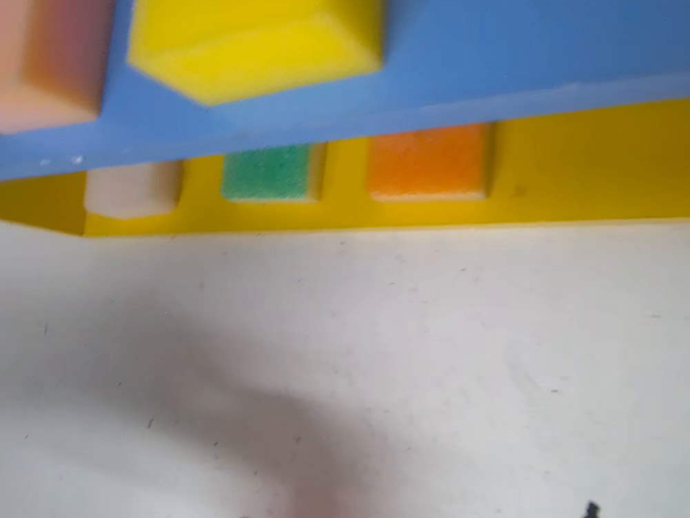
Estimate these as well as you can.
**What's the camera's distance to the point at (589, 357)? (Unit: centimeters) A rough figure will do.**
Maybe 22 centimeters.

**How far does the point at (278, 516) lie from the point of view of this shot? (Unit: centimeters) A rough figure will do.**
About 31 centimeters from the camera.

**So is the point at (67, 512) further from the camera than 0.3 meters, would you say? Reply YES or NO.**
YES

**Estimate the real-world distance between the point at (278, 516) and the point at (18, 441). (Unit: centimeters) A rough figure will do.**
Somewhere around 29 centimeters.

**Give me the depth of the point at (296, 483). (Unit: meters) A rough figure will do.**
Looks like 0.30 meters.

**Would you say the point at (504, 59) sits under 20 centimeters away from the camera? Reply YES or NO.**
YES

